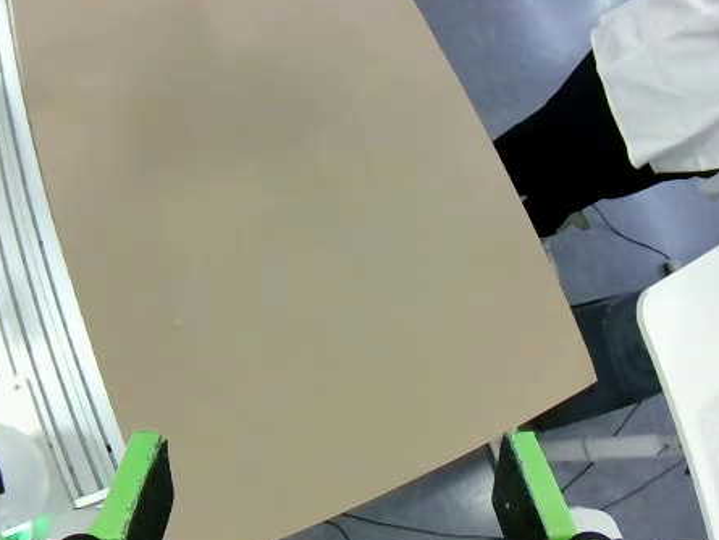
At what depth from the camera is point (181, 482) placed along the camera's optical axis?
593mm

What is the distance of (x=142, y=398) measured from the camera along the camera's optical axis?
23.90 inches

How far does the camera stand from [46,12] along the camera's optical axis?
0.705m

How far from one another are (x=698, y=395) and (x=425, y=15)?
1.705m

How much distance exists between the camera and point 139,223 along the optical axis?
26.00 inches

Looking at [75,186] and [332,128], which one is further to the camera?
[332,128]

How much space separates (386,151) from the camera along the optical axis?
2.549 ft

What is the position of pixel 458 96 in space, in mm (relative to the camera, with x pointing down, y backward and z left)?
(-258, -838, -149)

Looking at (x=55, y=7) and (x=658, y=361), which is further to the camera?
(x=658, y=361)

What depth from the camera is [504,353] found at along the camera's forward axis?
741 mm

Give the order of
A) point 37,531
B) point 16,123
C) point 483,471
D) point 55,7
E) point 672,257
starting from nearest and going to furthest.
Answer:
point 37,531 → point 55,7 → point 16,123 → point 483,471 → point 672,257

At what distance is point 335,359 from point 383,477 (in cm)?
15.1

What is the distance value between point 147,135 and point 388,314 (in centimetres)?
37.7

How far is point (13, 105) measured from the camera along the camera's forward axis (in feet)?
2.608

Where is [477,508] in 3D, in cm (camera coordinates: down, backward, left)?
(69.8, -160.7, -35.7)

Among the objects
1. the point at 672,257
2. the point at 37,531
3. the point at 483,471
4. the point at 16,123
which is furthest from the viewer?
the point at 672,257

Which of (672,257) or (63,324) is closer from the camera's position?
(63,324)

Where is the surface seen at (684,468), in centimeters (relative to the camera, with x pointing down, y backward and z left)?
(69.6, -180.8, -118.7)

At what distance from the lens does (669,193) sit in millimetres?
2143

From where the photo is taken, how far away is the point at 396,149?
2.565 ft

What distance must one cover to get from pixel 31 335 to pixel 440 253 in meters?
0.567

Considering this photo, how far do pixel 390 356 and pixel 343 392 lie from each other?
73 mm

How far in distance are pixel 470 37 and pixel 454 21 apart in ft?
0.289
